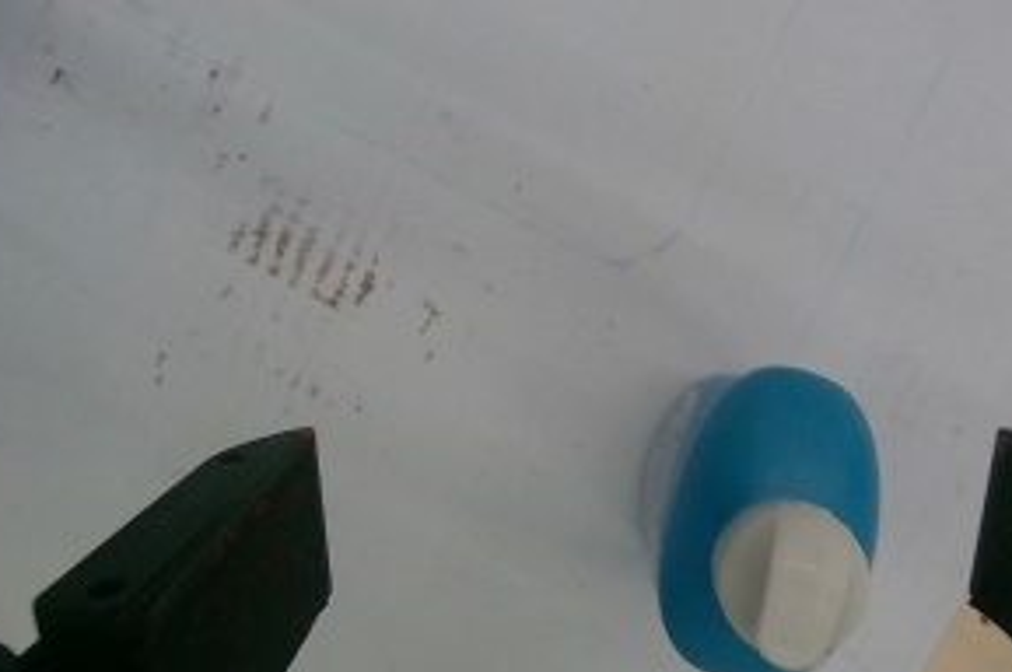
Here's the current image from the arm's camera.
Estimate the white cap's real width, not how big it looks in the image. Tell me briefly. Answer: 33 millimetres or so.
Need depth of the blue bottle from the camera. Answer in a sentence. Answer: That's 184 millimetres.
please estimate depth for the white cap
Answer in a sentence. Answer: It's roughly 156 millimetres from the lens.
